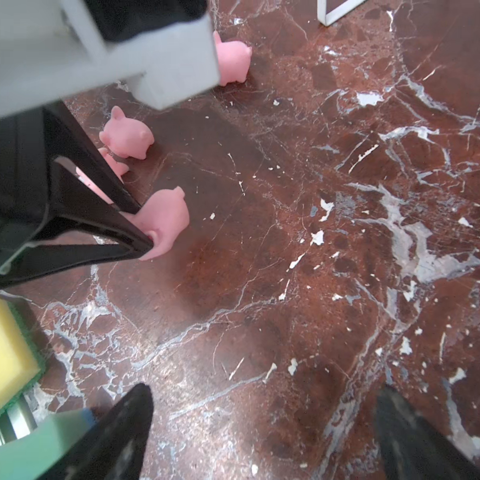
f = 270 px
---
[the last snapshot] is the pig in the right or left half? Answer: Left.
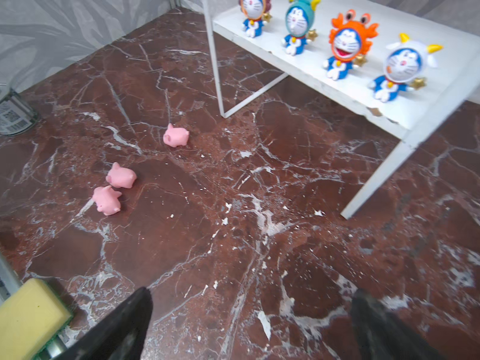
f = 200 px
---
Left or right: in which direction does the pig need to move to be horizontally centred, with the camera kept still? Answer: Right.
